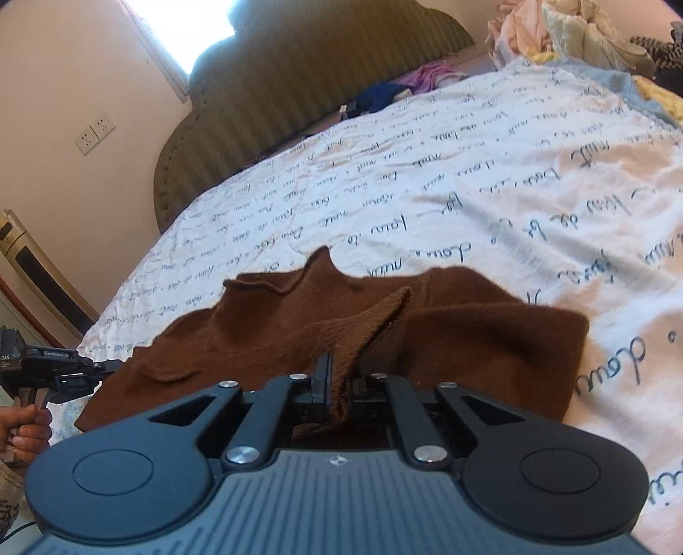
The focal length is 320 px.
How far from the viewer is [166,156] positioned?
103.2cm

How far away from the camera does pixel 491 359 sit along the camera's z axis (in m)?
0.144

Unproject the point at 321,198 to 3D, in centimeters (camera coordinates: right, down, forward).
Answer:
(-2.4, -12.6, 45.1)

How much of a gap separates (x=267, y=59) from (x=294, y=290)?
1255 mm

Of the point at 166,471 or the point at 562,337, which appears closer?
the point at 166,471

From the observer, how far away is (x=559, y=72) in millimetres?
352

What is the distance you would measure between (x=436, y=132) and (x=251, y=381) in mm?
422

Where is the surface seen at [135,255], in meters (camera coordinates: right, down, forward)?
(-0.812, -0.124, 1.094)

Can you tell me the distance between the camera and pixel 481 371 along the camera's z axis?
0.142 m

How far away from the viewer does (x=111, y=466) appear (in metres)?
0.044

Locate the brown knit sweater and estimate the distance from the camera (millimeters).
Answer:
[448,333], 163 millimeters

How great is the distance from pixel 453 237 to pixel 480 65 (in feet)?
3.971

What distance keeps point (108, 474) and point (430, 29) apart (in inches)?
83.74

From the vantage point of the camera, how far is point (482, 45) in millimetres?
1523

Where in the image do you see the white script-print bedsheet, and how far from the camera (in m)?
(490, 184), 0.260 m

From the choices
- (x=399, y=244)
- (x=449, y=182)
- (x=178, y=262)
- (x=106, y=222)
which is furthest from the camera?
(x=106, y=222)

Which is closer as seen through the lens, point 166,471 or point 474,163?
point 166,471

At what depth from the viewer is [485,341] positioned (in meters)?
0.150

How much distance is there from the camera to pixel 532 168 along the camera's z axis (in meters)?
0.242
